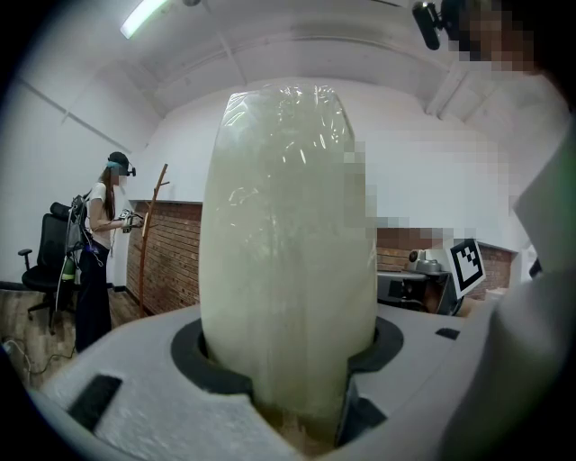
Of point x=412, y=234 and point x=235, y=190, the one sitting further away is point x=412, y=234.
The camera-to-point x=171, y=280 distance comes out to 43.4 inches.
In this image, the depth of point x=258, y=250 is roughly 2.4 inches.
